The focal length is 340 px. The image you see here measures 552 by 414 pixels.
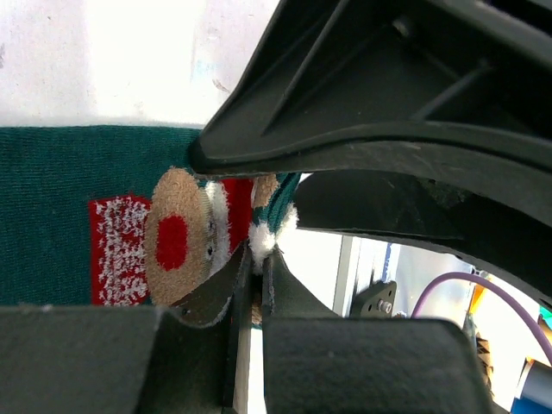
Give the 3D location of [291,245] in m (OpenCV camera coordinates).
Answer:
(0.010, 0.022, 0.203)

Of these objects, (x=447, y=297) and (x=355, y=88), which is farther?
(x=447, y=297)

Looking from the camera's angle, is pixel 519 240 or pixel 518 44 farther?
pixel 519 240

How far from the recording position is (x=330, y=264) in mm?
245

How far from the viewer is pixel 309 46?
101mm

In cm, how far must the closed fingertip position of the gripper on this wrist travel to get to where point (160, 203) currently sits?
4.8

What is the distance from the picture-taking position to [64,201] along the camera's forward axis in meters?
0.100

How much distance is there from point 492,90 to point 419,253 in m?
0.358

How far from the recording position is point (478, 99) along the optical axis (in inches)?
2.45

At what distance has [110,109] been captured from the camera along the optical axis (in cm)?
11.1

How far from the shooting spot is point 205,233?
14.5 cm

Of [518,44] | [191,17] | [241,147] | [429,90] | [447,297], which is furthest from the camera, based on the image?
[447,297]

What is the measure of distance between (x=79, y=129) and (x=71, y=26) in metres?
0.030

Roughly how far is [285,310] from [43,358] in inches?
2.04

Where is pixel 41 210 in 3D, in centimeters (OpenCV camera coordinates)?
(-6.7, 0.0, 9.6)

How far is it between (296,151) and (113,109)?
67 mm

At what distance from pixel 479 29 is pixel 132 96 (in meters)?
0.103

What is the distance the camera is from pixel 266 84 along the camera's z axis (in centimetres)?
10.6

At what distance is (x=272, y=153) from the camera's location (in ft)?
0.303

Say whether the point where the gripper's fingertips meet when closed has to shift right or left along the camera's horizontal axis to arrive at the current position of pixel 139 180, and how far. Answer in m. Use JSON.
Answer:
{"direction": "left", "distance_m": 0.042}

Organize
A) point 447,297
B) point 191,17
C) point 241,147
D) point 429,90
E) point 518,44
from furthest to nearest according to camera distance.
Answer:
point 447,297 > point 191,17 > point 241,147 > point 429,90 > point 518,44

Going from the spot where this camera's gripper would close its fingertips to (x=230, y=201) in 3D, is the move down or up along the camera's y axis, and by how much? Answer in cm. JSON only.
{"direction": "up", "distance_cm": 2.1}

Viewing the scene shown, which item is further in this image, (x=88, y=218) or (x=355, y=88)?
(x=88, y=218)

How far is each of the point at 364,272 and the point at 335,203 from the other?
0.517 feet

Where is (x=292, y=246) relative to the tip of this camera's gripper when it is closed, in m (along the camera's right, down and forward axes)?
(0.017, 0.005, 0.056)

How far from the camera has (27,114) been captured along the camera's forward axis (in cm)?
9.4

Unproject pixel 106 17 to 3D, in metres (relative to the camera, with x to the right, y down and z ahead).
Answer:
(-0.052, -0.059, 0.104)
